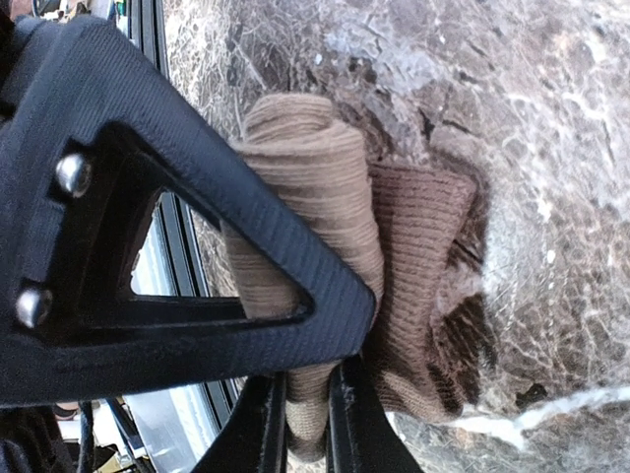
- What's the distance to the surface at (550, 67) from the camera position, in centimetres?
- 4.8 centimetres
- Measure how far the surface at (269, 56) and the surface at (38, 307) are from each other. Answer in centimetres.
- 10.4 centimetres
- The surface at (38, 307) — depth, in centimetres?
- 4.4 centimetres
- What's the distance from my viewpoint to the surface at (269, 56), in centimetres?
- 10.7 centimetres
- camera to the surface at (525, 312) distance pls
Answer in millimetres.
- 60 millimetres
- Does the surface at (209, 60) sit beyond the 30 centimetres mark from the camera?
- nope
